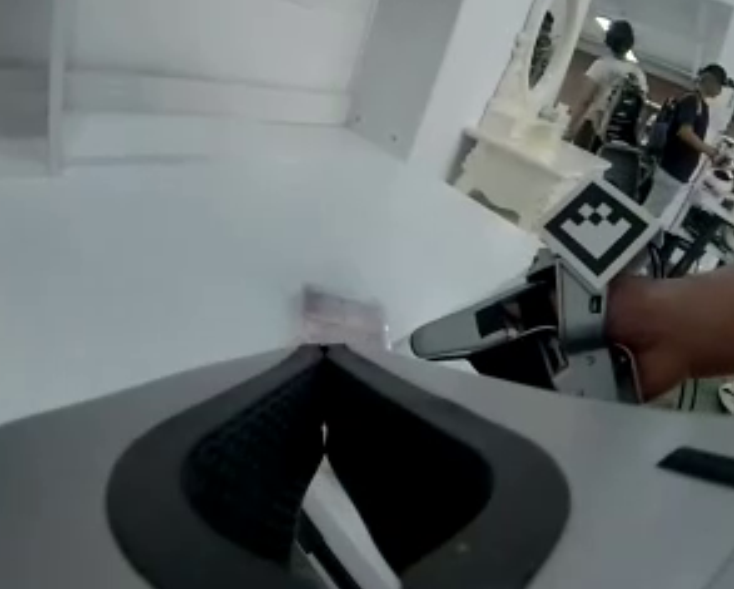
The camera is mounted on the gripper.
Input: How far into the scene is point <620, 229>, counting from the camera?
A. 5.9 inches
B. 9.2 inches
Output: B.
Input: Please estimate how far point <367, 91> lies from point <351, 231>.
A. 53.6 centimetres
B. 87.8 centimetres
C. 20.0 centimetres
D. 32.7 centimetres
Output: A.
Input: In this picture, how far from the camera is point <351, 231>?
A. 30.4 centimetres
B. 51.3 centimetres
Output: B.
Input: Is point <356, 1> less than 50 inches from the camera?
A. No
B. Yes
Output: B.
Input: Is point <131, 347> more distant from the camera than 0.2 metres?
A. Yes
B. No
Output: A.
